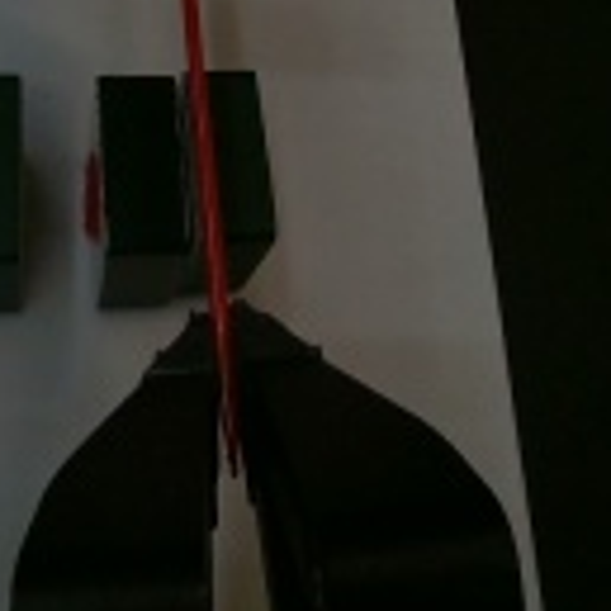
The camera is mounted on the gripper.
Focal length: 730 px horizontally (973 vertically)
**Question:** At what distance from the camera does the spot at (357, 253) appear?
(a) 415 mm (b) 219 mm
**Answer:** b

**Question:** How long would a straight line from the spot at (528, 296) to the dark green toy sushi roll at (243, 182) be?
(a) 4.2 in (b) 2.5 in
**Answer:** a

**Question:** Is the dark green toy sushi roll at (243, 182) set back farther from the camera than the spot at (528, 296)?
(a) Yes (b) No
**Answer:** b

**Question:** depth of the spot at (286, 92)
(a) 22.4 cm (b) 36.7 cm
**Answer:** a

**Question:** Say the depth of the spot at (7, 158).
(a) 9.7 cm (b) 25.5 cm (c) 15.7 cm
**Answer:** c

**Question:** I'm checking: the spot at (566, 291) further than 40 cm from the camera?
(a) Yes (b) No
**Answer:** b

